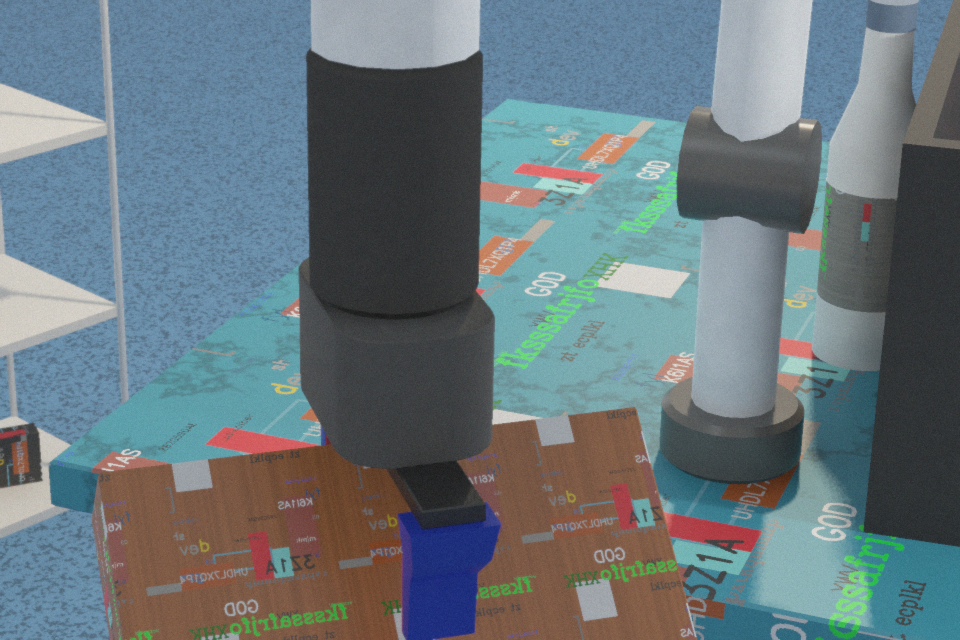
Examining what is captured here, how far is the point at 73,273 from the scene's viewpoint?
11.263 feet

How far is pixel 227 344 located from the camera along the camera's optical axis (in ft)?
4.44

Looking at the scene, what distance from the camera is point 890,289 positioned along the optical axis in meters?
1.09

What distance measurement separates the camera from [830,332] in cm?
133.5

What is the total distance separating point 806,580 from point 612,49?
3660 millimetres

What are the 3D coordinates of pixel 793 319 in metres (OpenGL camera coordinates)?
(0.208, 0.000, -1.407)

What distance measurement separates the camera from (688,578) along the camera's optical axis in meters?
1.09

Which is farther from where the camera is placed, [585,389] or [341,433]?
[585,389]

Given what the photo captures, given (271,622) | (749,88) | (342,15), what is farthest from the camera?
(749,88)

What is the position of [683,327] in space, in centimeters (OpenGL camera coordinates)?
(13.3, -0.5, -139.2)

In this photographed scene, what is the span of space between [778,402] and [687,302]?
0.23 m

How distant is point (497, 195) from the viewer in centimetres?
161.7

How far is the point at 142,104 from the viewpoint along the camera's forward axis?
425.7cm

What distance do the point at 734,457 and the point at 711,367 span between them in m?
0.05

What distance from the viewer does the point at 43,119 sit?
2.59 metres

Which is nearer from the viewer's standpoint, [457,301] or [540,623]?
[457,301]

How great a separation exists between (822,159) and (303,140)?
96.38 inches

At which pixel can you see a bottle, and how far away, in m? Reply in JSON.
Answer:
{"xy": [865, 193], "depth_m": 1.289}
